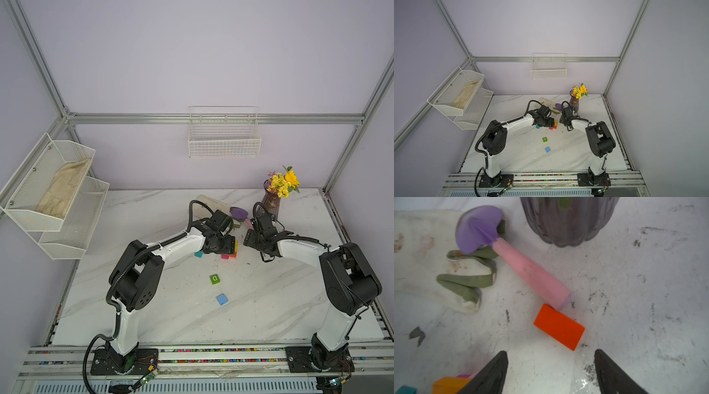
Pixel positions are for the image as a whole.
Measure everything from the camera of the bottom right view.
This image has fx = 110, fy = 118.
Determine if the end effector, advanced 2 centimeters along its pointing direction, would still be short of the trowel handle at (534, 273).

yep

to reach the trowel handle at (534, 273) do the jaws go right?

nope

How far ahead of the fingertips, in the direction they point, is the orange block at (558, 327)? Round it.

1 inch

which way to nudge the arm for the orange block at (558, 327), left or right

right

